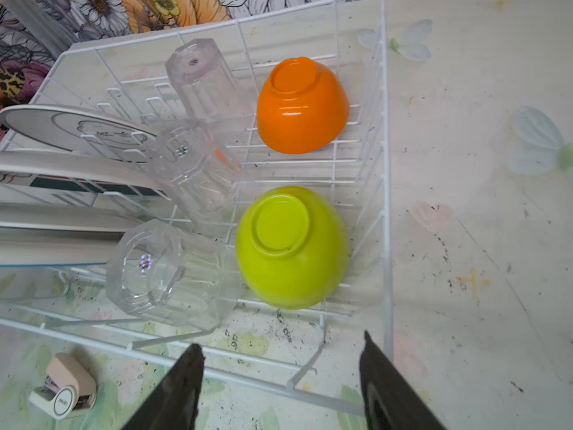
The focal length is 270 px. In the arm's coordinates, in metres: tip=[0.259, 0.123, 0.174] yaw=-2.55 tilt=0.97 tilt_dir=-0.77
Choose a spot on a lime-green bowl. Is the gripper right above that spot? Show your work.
Lime-green bowl: at (290, 249)
Where the gripper would land: (332, 353)
Offset right in the image ≈ -0.018 m
Offset up in the image ≈ 0.067 m
Image right, in the arm's axes = (cos(yaw), sin(yaw)) = (cos(-2.55), sin(-2.55)) = (-0.830, -0.558)
Image up, in the arm's axes = (-sin(yaw), cos(yaw)) = (0.558, -0.830)
Move = offset right × image right + offset up × image up = -0.018 × (-0.830, -0.558) + 0.067 × (0.558, -0.830) = (0.052, -0.046) m
Target = tip + move = (0.259, 0.123) + (0.052, -0.046) = (0.311, 0.077) m
Length of the move = √(0.052² + (-0.046)²) = 0.069 m
Lined up (within 0.02 m)? 0.069 ≥ 0.02, so no
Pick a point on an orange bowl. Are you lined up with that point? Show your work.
Orange bowl: at (301, 108)
Where the gripper would land: (332, 353)
Offset right in the image ≈ -0.005 m
Offset up in the image ≈ 0.214 m
Image right, in the arm's axes = (cos(yaw), sin(yaw)) = (cos(-2.55), sin(-2.55)) = (-0.830, -0.558)
Image up, in the arm's axes = (-sin(yaw), cos(yaw)) = (0.558, -0.830)
Move = offset right × image right + offset up × image up = -0.005 × (-0.830, -0.558) + 0.214 × (0.558, -0.830) = (0.124, -0.175) m
Target = tip + move = (0.259, 0.123) + (0.124, -0.175) = (0.383, -0.052) m
Length of the move = √(0.124² + (-0.175)²) = 0.214 m
Lined up (within 0.02 m)? 0.214 ≥ 0.02, so no
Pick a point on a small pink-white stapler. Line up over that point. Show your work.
Small pink-white stapler: at (64, 386)
Where the gripper would land: (332, 353)
Offset right in the image ≈ -0.270 m
Offset up in the image ≈ -0.027 m
Image right, in the arm's axes = (cos(yaw), sin(yaw)) = (cos(-2.55), sin(-2.55)) = (-0.830, -0.558)
Image up, in the arm's axes = (-sin(yaw), cos(yaw)) = (0.558, -0.830)
Move = offset right × image right + offset up × image up = -0.270 × (-0.830, -0.558) + (-0.027) × (0.558, -0.830) = (0.209, 0.173) m
Target = tip + move = (0.259, 0.123) + (0.209, 0.173) = (0.468, 0.296) m
Length of the move = √(0.209² + 0.173²) = 0.271 m
Lined up before the move (within 0.02 m)? 0.271 ≥ 0.02, so no
